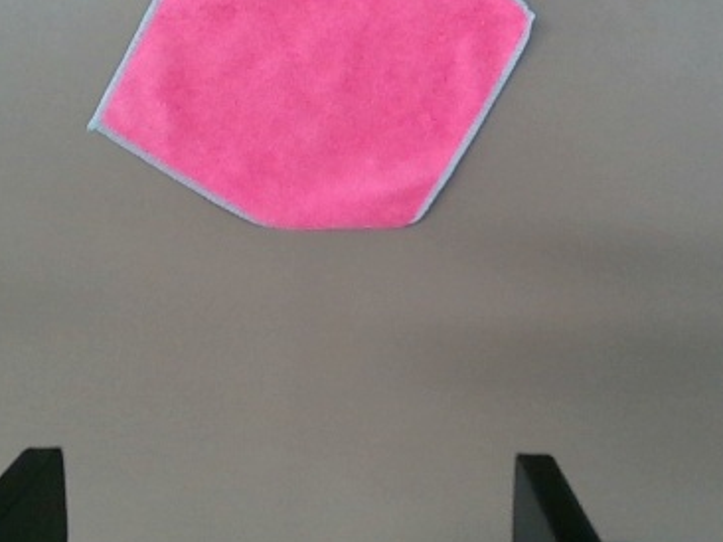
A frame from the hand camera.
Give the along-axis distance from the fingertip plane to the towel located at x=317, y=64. Something like 39.3cm.
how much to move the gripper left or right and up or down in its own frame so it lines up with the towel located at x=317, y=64 Shift 0.7cm left and 10.5cm up.
